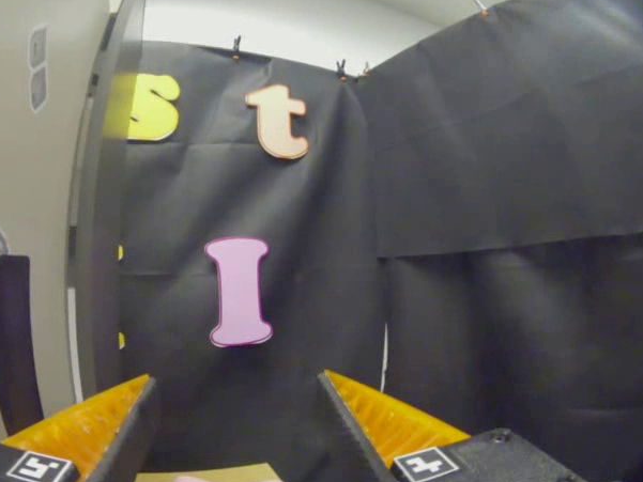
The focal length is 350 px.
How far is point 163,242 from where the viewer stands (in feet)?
2.512

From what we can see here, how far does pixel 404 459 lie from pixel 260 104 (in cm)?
104.5

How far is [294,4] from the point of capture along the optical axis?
1.178m

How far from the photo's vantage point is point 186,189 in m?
0.814

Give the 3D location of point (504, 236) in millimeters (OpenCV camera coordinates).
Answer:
(429, -13, 710)

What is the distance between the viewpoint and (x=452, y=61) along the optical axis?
79.8 cm

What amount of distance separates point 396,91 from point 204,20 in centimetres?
73.5

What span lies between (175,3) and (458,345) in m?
1.599

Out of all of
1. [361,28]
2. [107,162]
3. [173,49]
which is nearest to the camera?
[107,162]

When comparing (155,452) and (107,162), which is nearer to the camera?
(107,162)

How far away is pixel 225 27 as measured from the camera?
980 mm

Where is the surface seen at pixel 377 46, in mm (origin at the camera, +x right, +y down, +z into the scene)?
(318, -967, 1300)

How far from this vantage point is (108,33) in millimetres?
275

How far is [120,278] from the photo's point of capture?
2.307 feet

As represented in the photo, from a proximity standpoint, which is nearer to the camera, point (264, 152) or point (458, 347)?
point (458, 347)

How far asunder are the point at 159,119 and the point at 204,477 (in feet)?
3.576

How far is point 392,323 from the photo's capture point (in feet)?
3.247

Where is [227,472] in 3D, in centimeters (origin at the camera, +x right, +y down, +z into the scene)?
(-19.2, 69.4, 68.4)

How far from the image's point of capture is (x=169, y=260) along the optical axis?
2.517 feet

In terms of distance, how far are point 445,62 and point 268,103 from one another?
564 millimetres

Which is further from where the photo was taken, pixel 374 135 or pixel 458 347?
pixel 374 135

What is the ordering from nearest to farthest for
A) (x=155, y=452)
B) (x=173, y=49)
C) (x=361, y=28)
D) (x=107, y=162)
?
(x=107, y=162)
(x=155, y=452)
(x=173, y=49)
(x=361, y=28)

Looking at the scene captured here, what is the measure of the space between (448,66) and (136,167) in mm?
915
